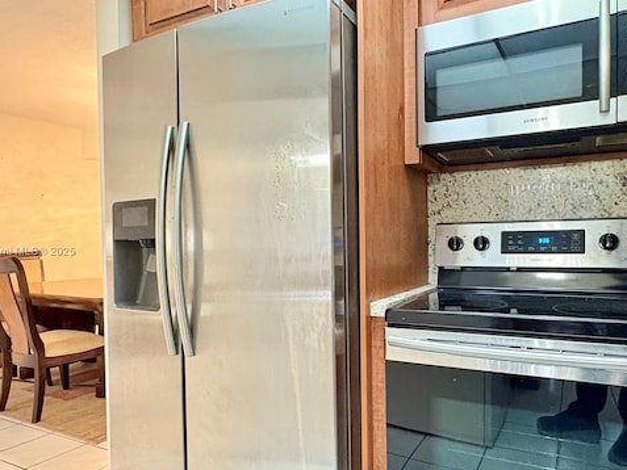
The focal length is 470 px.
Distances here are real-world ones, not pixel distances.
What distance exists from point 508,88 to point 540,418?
1.00 meters

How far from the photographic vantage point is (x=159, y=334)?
1.51m

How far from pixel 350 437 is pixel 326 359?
26 centimetres

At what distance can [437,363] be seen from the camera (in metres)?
1.29

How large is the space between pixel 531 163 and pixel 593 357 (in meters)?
0.92

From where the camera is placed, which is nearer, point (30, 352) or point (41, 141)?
point (30, 352)

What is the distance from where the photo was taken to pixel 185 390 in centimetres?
146

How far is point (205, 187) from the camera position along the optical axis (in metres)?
1.43

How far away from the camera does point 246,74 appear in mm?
1370

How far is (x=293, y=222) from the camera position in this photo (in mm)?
1299

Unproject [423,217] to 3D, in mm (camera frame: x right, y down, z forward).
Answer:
(457, -72, 1933)

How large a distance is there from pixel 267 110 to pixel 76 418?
2.64 metres

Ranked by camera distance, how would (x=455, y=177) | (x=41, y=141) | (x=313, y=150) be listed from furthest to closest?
1. (x=41, y=141)
2. (x=455, y=177)
3. (x=313, y=150)

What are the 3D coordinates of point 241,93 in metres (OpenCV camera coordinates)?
(-0.21, -0.40, 1.37)

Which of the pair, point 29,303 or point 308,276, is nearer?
point 308,276

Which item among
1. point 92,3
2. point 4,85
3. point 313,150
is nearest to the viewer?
point 313,150

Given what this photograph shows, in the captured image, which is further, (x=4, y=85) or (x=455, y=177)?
(x=4, y=85)

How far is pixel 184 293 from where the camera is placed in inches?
56.3

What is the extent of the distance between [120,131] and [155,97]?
194 mm

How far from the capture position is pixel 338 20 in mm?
1311

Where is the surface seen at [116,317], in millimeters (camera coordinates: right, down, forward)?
(-674, 283, 1620)

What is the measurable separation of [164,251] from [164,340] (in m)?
0.29

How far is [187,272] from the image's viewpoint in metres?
1.44
